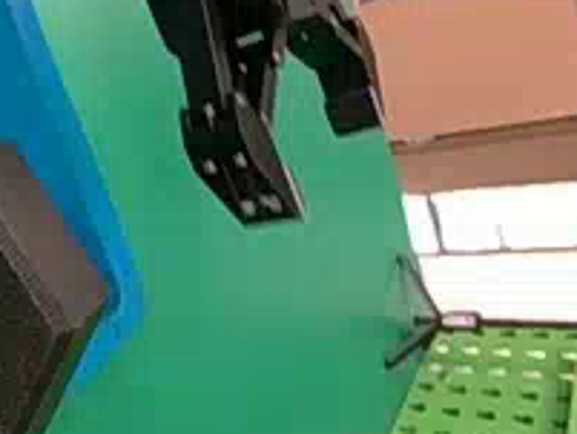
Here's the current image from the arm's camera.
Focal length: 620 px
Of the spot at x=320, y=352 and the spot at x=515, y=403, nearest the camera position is the spot at x=320, y=352.
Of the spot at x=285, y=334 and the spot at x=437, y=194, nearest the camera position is the spot at x=285, y=334.
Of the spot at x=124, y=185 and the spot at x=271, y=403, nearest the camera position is the spot at x=124, y=185.
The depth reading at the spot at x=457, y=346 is 1102 mm.
